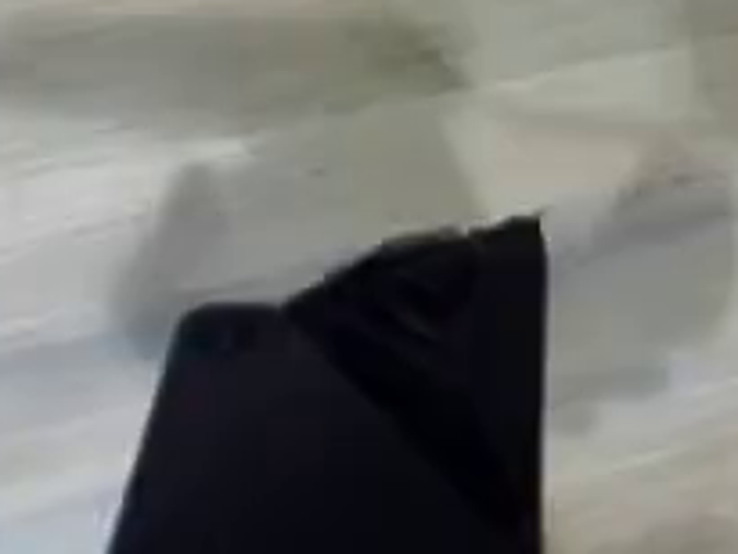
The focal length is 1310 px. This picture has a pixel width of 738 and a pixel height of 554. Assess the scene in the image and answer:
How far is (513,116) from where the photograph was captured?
444mm

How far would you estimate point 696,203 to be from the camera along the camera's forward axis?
1.494 feet

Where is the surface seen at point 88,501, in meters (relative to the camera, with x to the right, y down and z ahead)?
(-0.087, 0.070, 0.441)

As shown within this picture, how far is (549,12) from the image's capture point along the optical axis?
1.446 feet

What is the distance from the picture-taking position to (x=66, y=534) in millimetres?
441

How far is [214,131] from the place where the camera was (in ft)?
1.417

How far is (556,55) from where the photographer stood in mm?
443

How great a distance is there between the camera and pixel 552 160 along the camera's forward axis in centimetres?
44.7

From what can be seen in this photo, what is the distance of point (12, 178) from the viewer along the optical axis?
42.6 centimetres

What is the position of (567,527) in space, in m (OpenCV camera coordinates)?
(0.070, 0.087, 0.463)

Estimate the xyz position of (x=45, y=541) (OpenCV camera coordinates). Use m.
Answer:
(-0.100, 0.082, 0.441)

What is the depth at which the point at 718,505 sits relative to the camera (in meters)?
0.470
